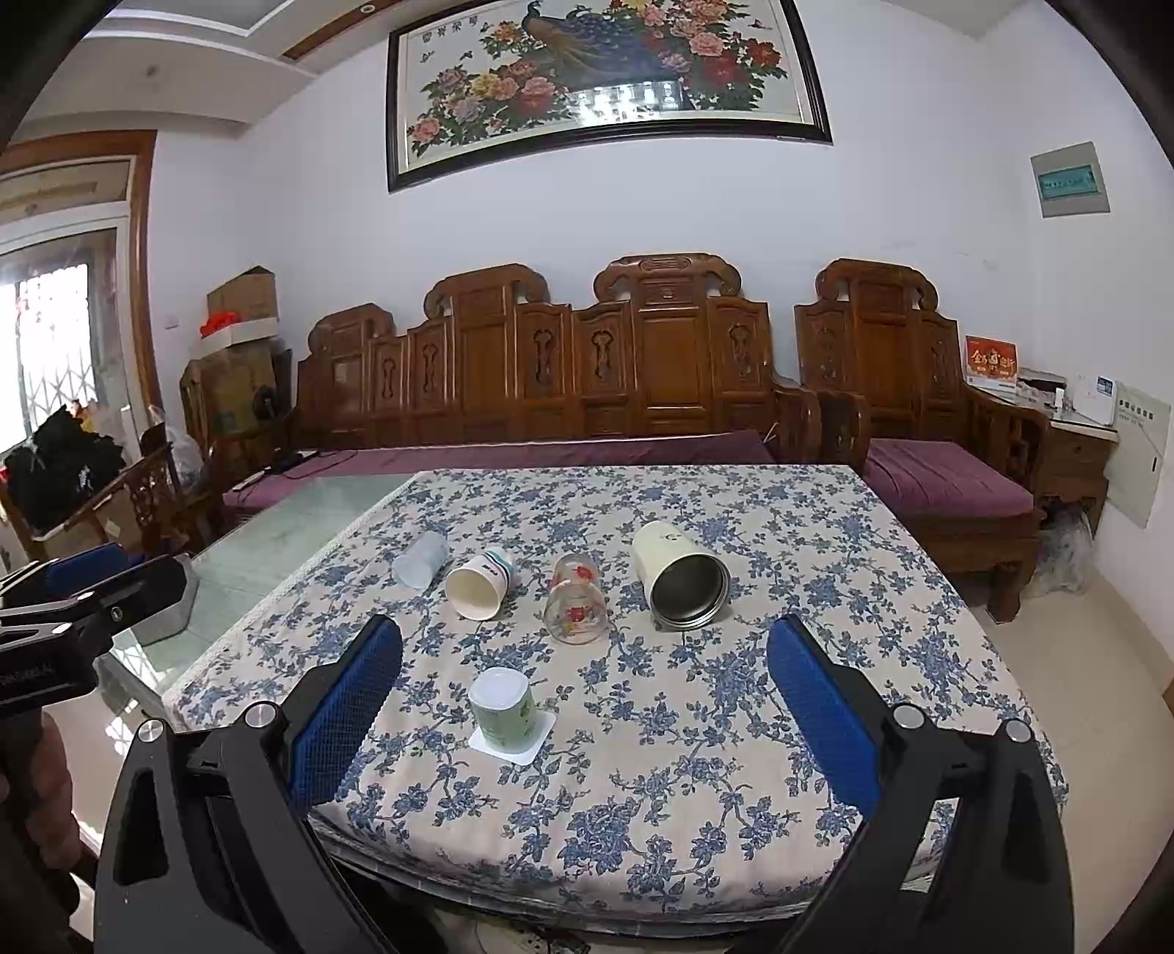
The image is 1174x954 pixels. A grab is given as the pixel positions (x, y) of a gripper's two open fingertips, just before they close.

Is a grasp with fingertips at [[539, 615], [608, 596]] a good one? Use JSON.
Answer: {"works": true}

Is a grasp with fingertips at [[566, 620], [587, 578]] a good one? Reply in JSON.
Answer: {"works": false, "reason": "finger_hits_object"}

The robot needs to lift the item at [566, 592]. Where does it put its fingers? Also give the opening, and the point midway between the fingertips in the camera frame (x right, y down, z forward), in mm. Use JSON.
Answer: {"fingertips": [[544, 594], [609, 586]], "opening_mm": 74, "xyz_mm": [-9, 109, 510]}

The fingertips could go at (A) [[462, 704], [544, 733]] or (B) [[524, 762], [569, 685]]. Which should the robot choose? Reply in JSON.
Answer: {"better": "A", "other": "slips"}

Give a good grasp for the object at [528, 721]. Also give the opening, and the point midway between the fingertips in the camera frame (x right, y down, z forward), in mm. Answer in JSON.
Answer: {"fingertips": [[465, 722], [546, 701]], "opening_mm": 72, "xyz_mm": [-67, 183, 346]}

